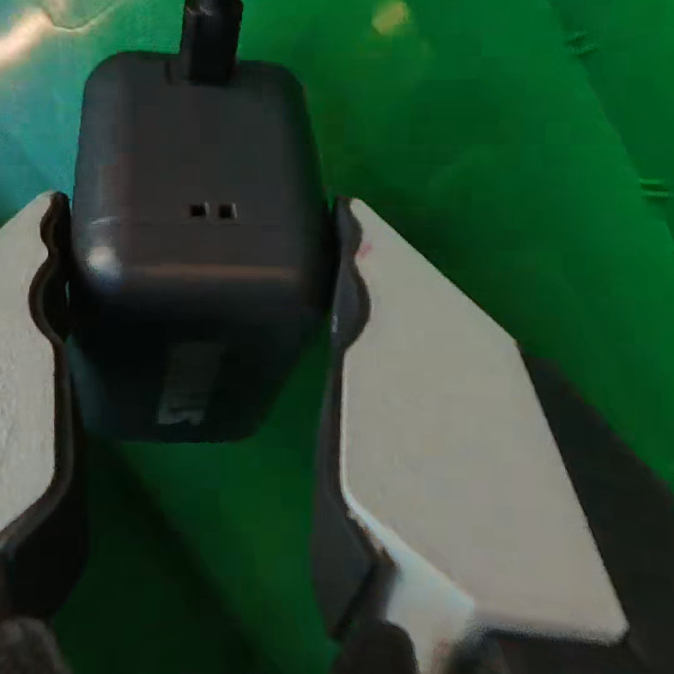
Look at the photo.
distance camera to point column 520, row 301: 22 cm
direct distance point column 87, row 655–point column 608, row 220: 18 cm
point column 280, row 659 to point column 520, row 301 straight line: 15 cm
point column 106, row 670 observed depth: 18 cm
range to point column 87, row 655: 17 cm
